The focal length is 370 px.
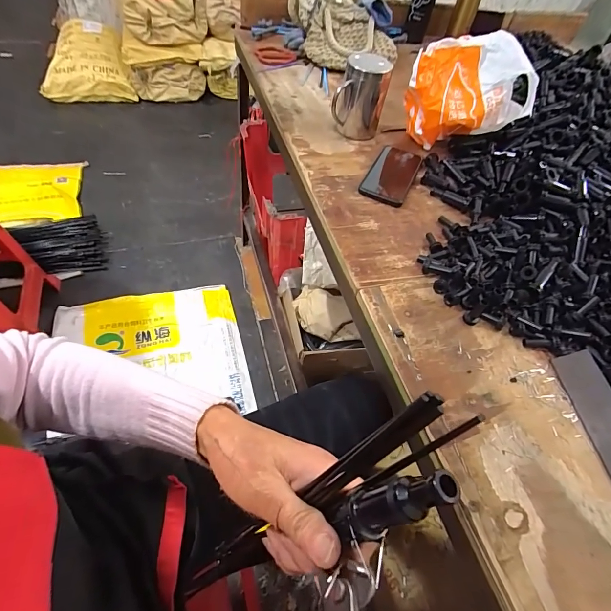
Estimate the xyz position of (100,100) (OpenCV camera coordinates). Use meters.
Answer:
(-1.085, -1.085, 1.946)

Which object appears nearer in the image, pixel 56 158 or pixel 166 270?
pixel 166 270

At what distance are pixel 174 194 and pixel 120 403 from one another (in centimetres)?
152.2

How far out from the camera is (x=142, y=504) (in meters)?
0.377

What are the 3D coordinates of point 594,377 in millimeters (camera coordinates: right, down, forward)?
(317, 79, 402)

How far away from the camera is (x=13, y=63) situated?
2.000 metres

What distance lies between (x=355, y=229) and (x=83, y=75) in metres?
2.047

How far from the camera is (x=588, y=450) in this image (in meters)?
0.373

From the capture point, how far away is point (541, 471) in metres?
0.356

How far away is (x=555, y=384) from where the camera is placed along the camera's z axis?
414mm

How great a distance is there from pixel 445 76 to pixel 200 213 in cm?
116.9

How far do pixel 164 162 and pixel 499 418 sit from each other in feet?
5.900

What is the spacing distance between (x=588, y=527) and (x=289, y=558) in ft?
0.947

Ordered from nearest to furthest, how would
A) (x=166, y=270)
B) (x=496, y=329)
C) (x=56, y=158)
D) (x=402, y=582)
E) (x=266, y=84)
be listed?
1. (x=496, y=329)
2. (x=266, y=84)
3. (x=402, y=582)
4. (x=166, y=270)
5. (x=56, y=158)

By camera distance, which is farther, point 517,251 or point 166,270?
point 166,270

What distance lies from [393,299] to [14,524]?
398 millimetres

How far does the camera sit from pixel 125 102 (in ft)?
6.500

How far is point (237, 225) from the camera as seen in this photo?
1483 millimetres

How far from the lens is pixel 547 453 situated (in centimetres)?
36.7

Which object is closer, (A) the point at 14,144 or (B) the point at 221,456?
(B) the point at 221,456

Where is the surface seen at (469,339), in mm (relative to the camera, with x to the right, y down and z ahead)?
(196, 41, 439)

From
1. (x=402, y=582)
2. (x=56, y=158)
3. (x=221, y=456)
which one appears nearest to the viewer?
(x=221, y=456)

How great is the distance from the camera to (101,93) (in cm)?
190.8
